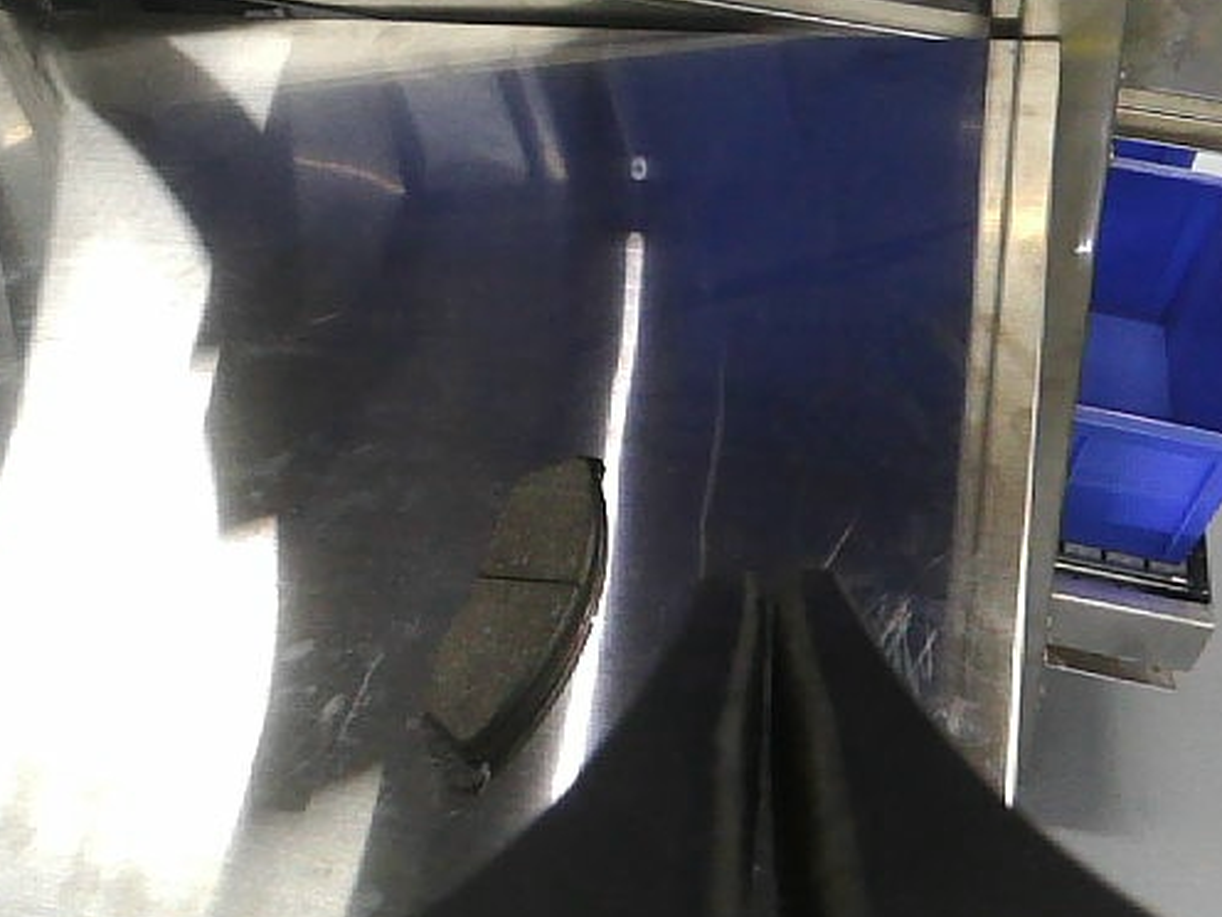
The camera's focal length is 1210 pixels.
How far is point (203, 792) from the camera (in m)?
0.339
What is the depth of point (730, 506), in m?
0.400
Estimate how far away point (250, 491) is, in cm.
41.9
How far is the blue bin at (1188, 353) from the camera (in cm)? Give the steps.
True span ≈ 36.7 cm
Edge pixels: (1163, 557), (1211, 178)
Span in pixels = √((1211 - 1163)² + (557 - 178)²) = 382 px
Distance = focal length × true span / span in pixels = 1210 × 36.7 / 382 = 116.2 cm
